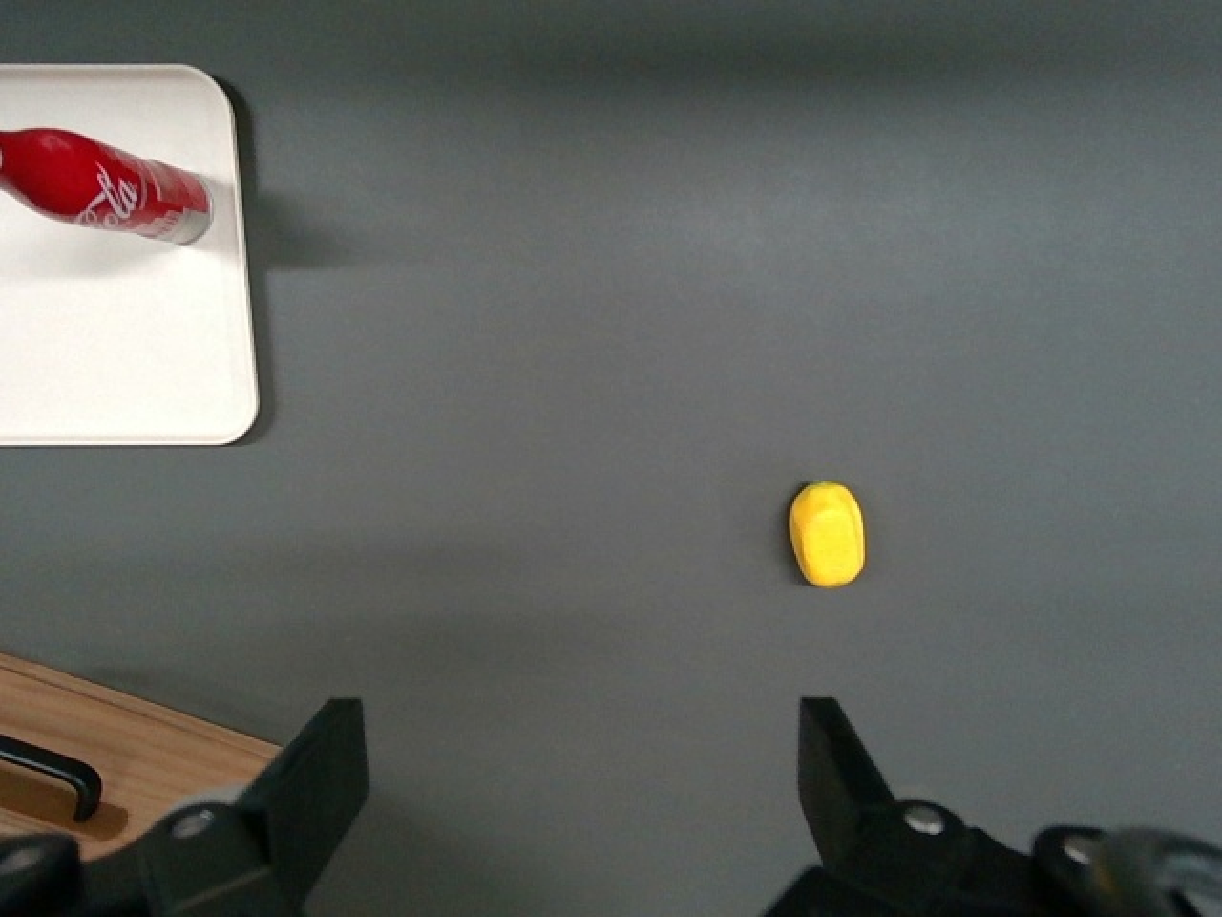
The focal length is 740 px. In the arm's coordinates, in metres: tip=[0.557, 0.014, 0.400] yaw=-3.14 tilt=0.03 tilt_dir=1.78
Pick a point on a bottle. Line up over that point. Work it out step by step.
Bottle: at (62, 172)
Where the gripper would land: (606, 444)
Gap right in the image ~ -0.292 m
Gap up in the image ~ 0.175 m
Image right, in the arm's axes = (cos(yaw), sin(yaw)) = (cos(-3.14), sin(-3.14)) = (-1.000, -0.002)
Image up, in the arm's axes = (-sin(yaw), cos(yaw)) = (0.002, -1.000)
Move = gap right * image right + gap up * image up = -0.292 * (-1.000, -0.002) + 0.175 * (0.002, -1.000) = (0.292, -0.174) m
New position = tip + move = (0.557, 0.014) + (0.292, -0.174) = (0.849, -0.160) m
Length of the move = sqrt(0.292**2 + (-0.174)**2) = 0.340 m
Already lined up (within 0.02 m)? 0.340 >= 0.02, so no
